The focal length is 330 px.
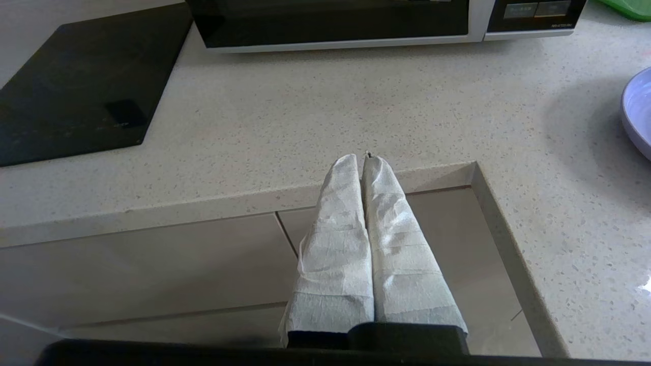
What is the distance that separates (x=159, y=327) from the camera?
0.615 metres

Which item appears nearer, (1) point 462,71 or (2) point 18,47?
(1) point 462,71

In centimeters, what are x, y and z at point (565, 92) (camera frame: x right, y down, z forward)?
(27.3, -10.4, 36.9)

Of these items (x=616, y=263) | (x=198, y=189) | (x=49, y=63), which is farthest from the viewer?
(x=49, y=63)

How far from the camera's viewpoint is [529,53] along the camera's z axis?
419 mm

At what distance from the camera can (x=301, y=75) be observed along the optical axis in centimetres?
45.1

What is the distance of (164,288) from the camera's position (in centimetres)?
50.2

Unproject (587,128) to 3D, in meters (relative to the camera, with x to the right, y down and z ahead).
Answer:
(0.270, -0.058, 0.334)

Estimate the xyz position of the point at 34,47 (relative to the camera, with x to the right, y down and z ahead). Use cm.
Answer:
(-57.1, -26.8, 63.3)

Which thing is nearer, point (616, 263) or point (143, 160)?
point (616, 263)

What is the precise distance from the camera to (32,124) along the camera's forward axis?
0.466 metres

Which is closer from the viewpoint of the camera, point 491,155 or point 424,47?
point 491,155

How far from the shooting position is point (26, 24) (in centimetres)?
70.7

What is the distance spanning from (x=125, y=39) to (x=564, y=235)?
0.701 m

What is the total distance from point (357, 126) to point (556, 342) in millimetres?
265

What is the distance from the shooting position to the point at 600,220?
0.272 m

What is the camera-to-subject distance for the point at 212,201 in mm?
350

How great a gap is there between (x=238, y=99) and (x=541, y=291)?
390mm

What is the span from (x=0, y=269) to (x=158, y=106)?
29.2 cm

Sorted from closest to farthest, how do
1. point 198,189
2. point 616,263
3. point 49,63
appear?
point 616,263, point 198,189, point 49,63

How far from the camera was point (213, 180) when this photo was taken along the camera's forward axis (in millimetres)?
357

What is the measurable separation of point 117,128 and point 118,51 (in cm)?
21.2

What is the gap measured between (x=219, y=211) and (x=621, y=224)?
0.376 meters
